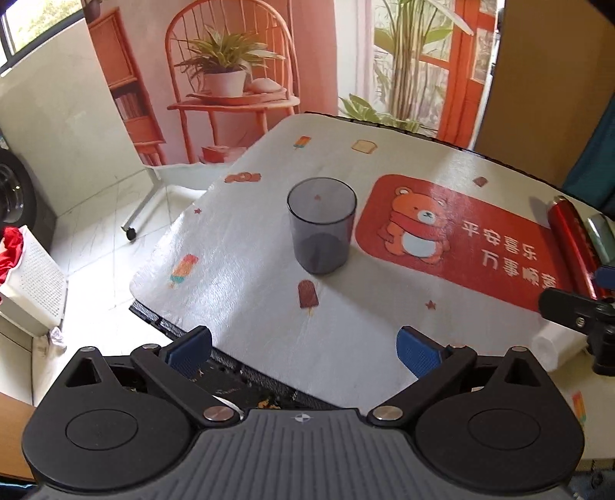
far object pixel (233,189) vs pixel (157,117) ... pixel (157,117)
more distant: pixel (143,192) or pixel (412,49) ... pixel (143,192)
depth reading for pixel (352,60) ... 23in
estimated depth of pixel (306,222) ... 11in
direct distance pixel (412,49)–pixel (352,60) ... 6in
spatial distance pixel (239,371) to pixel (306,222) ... 7in
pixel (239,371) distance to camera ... 11in
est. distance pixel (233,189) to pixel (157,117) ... 28in
